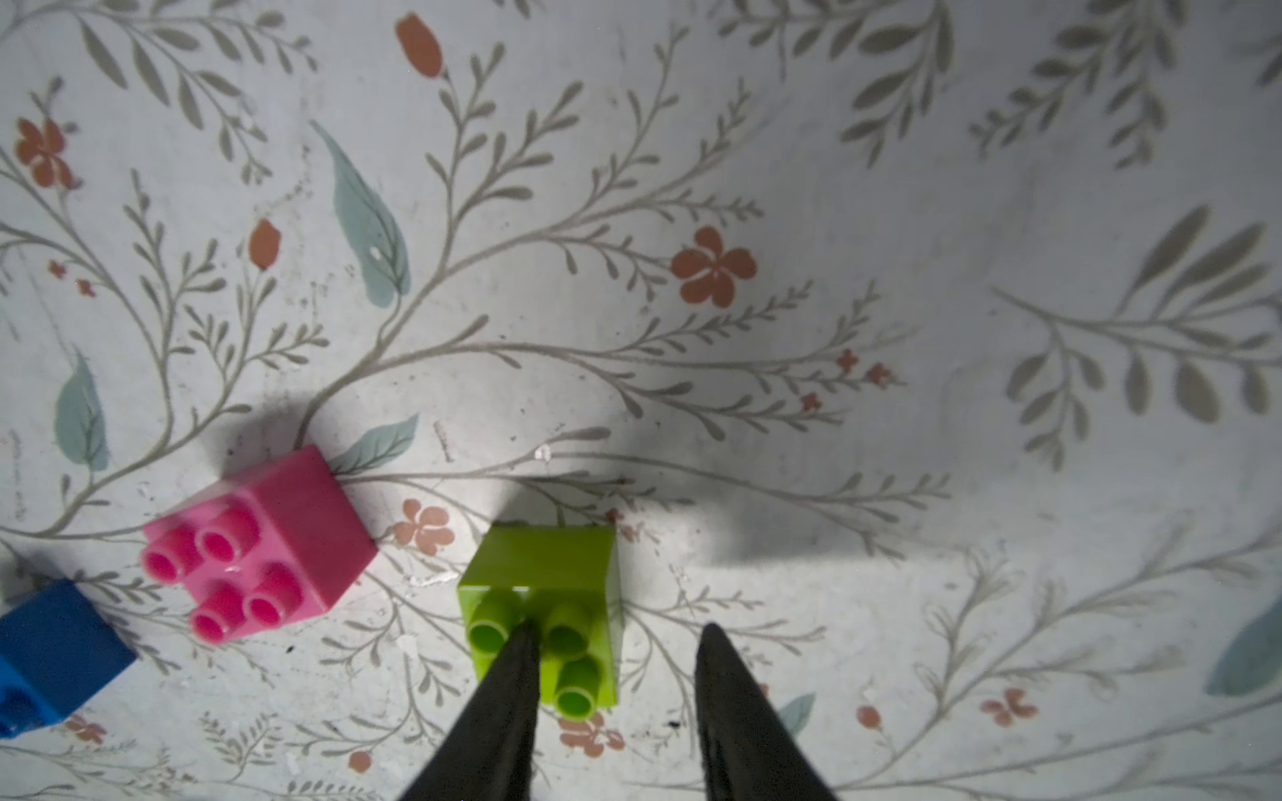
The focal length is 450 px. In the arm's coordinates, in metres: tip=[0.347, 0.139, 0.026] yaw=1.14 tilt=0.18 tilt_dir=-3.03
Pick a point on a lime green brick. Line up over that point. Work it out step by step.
Lime green brick: pixel (541, 571)
Spot straight below the gripper: (629, 613)
Error right in the image: about -0.018 m
Error up in the image: about 0.014 m
Image right, in the arm's axes = (cos(yaw), sin(yaw)) = (cos(1.14), sin(1.14)) = (0.418, 0.909)
Image up, in the arm's axes = (-sin(yaw), cos(yaw)) = (-0.909, 0.418)
Move = error right * image right + error up * image up = -0.018 * (0.418, 0.909) + 0.014 * (-0.909, 0.418) = (-0.020, -0.011) m
Goal = tip + move = (0.347, 0.139) + (-0.020, -0.011) = (0.327, 0.128) m
Length of the move = sqrt((-0.020)^2 + (-0.011)^2) = 0.023 m
Already lined up (within 0.02 m)? 0.023 >= 0.02, so no
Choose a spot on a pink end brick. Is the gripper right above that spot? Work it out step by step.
Pink end brick: pixel (264, 546)
Spot straight below the gripper: (629, 613)
Error right in the image: about -0.078 m
Error up in the image: about 0.018 m
Image right, in the arm's axes = (cos(yaw), sin(yaw)) = (cos(1.14), sin(1.14)) = (0.418, 0.909)
Image up, in the arm's axes = (-sin(yaw), cos(yaw)) = (-0.909, 0.418)
Move = error right * image right + error up * image up = -0.078 * (0.418, 0.909) + 0.018 * (-0.909, 0.418) = (-0.049, -0.063) m
Goal = tip + move = (0.347, 0.139) + (-0.049, -0.063) = (0.298, 0.076) m
Length of the move = sqrt((-0.049)^2 + (-0.063)^2) = 0.080 m
Lined up (within 0.02 m)? 0.080 >= 0.02, so no
